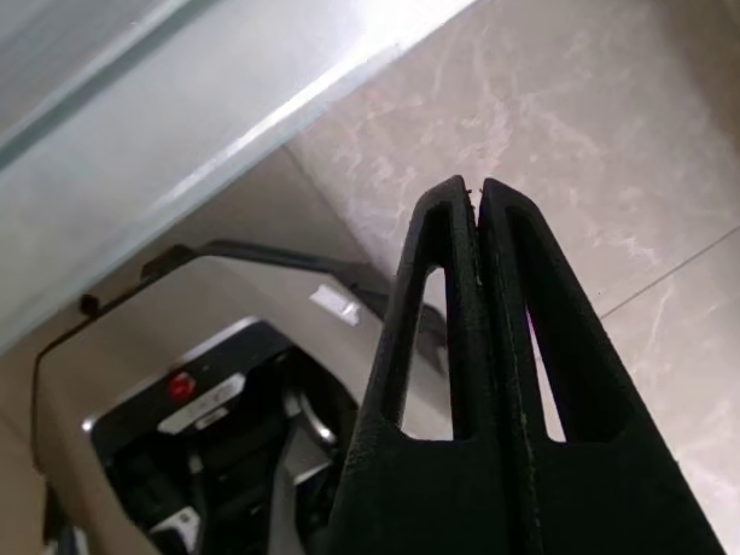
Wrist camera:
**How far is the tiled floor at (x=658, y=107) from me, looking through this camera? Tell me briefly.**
Roughly 0.997 m.

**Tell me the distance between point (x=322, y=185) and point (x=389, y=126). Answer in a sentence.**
They're about 0.121 m apart.

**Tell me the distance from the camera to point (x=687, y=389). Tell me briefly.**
Approximately 1.125 m.

